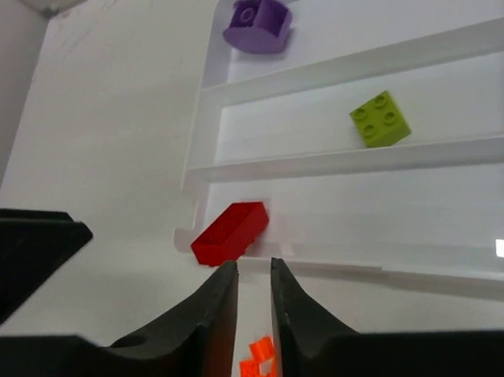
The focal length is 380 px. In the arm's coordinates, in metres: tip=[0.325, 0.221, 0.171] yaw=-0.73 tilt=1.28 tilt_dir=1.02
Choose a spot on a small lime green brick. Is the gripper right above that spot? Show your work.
Small lime green brick: at (379, 121)
Spot straight below the gripper: (370, 307)
Offset right in the image ≈ 0.030 m
Offset up in the image ≈ 0.124 m
Image right, in the arm's axes = (cos(yaw), sin(yaw)) = (cos(-0.73), sin(-0.73)) = (0.745, -0.667)
Image up, in the arm's axes = (-sin(yaw), cos(yaw)) = (0.667, 0.745)
Move = offset right · image right + offset up · image up = 0.030 · (0.745, -0.667) + 0.124 · (0.667, 0.745) = (0.105, 0.072) m
New position = tip + move = (0.325, 0.221) + (0.105, 0.072) = (0.430, 0.293) m
Length of the move = √(0.105² + 0.072²) = 0.127 m
Lined up (within 0.02 m)? 0.127 ≥ 0.02, so no
